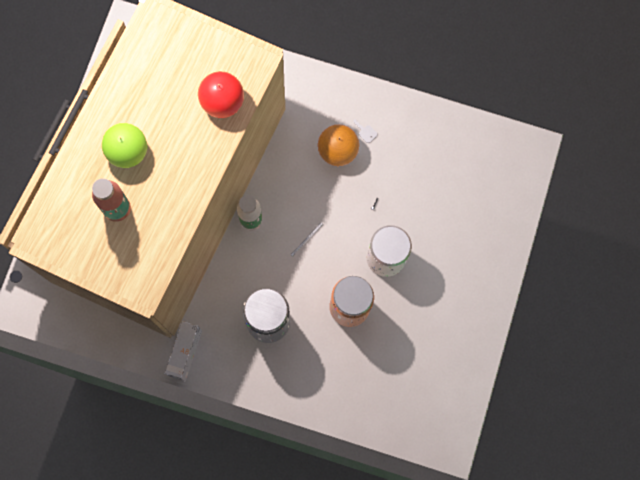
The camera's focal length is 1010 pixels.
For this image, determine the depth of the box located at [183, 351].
~1.76 m

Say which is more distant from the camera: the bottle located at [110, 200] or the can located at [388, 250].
the can

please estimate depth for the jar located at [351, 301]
~1.72 m

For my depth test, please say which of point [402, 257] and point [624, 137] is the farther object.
point [624, 137]

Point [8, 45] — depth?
~2.85 m

